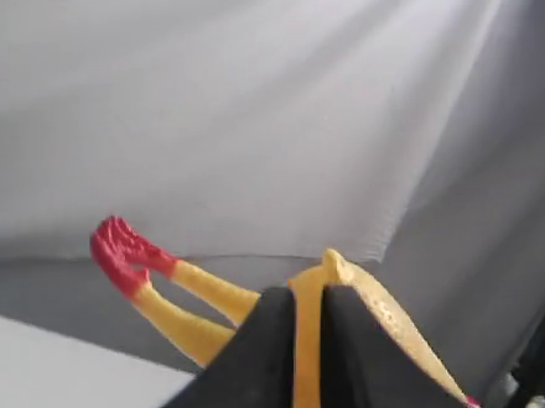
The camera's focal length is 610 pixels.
Is pixel [270, 229] farther from the camera than pixel [530, 230]?
Answer: no
Is pixel [55, 380] farther from the camera than pixel [208, 382]?
Answer: yes
Is pixel [50, 43] farther from the camera than pixel [452, 157]?
Answer: no
Next, the distance between pixel [434, 30] and pixel [208, 382].
Answer: Best guess: 94.9 cm.
Tell me how far it is between pixel [55, 380] and pixel [50, 43].
Answer: 39.4 cm or so.
What distance separates pixel [434, 30] from the camera?
Answer: It's 94.6 cm away.
